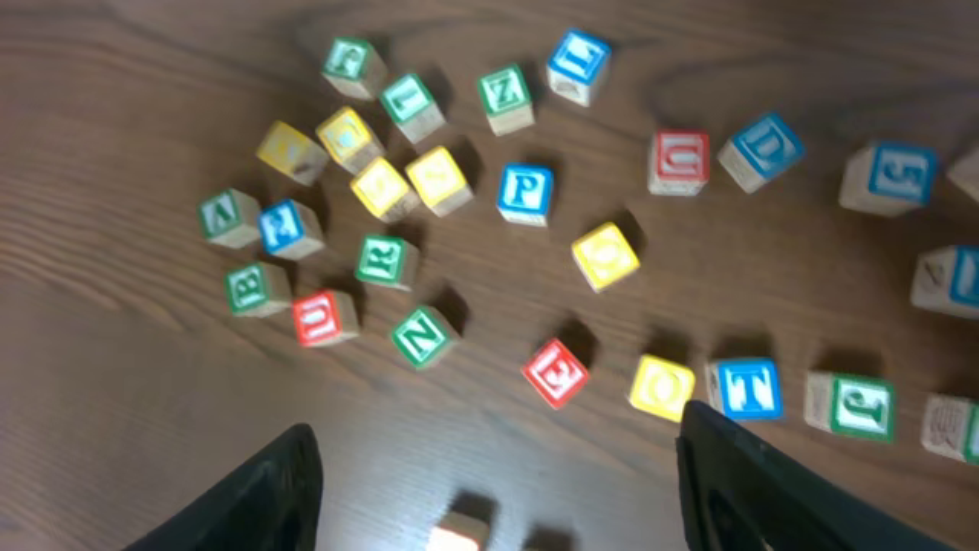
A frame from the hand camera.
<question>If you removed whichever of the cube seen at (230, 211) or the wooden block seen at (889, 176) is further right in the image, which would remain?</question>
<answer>the cube</answer>
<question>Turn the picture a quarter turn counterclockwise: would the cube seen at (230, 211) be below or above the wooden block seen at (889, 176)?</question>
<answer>below</answer>
